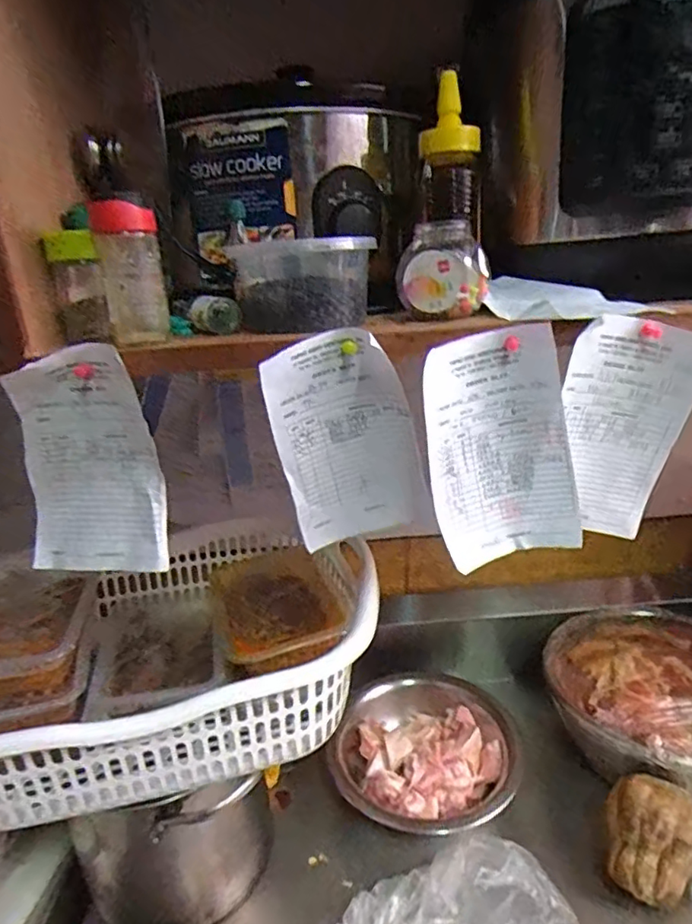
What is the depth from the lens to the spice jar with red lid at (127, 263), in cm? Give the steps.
Edge pixels: (117, 198), (141, 344)
Actual span across the line of sight ≈ 10.6 cm
Apparent span = √((141 - 117)² + (344 - 198)²) = 148 px
Focal length ≈ 580 px
Depth = focal length · actual span / apparent span = 580 · 10.6 / 148 = 41.5 cm
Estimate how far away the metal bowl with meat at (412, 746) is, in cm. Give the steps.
Edge pixels: (327, 754), (521, 754)
Actual span across the line of sight ≈ 25.5 cm
Apparent span = 521 - 327 = 194 px
Depth = focal length · actual span / apparent span = 580 · 25.5 / 194 = 76.2 cm
